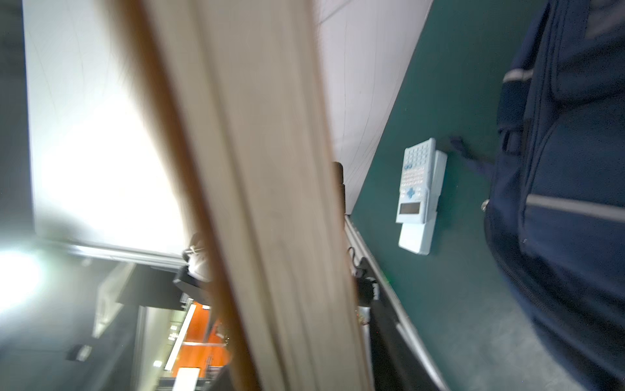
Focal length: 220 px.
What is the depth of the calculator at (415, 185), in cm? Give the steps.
Physical span ~ 15.6 cm
Edge pixels: (411, 223), (420, 143)
Apparent span = sqrt((420 - 411)**2 + (223 - 143)**2) = 81 px
Distance = focal length * physical span / apparent span = 220 * 15.6 / 81 = 42.4 cm
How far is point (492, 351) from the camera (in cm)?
29.0
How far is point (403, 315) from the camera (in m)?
0.439
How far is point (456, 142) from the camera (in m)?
0.415
